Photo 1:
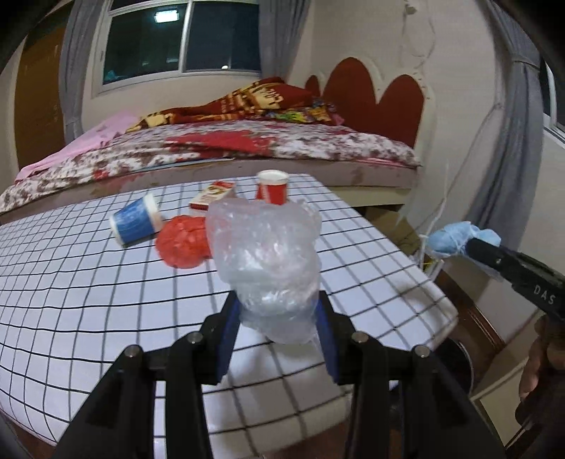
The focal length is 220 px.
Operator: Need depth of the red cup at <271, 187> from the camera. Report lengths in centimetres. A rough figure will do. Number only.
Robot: 33
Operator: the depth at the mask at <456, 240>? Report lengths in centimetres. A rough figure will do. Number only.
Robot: 14
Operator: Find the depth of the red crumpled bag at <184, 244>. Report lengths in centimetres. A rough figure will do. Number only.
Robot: 27
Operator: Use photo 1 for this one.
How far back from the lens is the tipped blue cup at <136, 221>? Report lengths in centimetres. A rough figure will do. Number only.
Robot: 28
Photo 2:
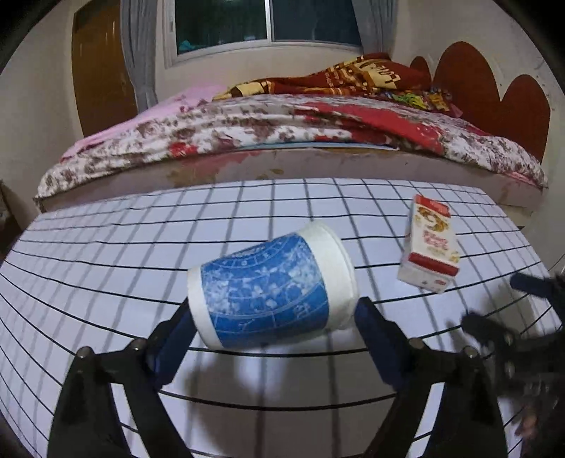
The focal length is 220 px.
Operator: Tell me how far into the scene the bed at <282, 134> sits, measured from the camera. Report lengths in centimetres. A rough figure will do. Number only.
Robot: 34
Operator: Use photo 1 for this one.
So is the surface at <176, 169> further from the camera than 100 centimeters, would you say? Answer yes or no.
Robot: no
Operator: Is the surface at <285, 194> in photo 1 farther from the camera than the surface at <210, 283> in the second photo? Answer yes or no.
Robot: yes
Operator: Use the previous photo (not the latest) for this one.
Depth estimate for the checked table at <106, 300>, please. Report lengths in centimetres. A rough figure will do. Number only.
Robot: 20
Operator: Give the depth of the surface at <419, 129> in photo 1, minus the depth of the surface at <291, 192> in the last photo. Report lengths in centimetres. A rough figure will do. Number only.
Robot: 52
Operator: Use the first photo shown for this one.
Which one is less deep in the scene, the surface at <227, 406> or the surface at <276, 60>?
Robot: surface at <227, 406>
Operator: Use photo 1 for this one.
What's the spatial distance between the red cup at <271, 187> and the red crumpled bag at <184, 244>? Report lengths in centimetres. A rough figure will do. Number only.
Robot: 16
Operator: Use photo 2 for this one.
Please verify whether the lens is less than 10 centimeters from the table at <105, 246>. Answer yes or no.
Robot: no
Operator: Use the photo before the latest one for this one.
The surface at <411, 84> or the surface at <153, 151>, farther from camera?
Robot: surface at <411, 84>
